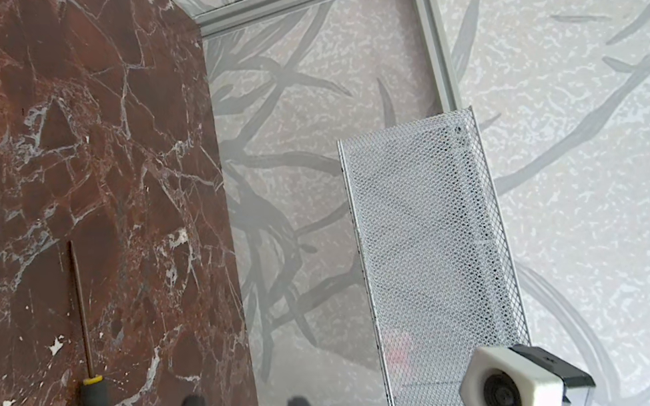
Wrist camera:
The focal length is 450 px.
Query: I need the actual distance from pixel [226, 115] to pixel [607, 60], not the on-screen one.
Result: 57.4 cm
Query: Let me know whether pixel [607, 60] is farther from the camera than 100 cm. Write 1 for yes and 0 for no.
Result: 0
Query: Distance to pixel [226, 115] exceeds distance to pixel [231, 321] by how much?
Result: 12.1 cm
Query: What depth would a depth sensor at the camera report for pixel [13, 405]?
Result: 26.0 cm
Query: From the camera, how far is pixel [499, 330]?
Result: 67.0 cm
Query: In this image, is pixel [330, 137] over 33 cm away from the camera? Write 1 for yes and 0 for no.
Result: 1
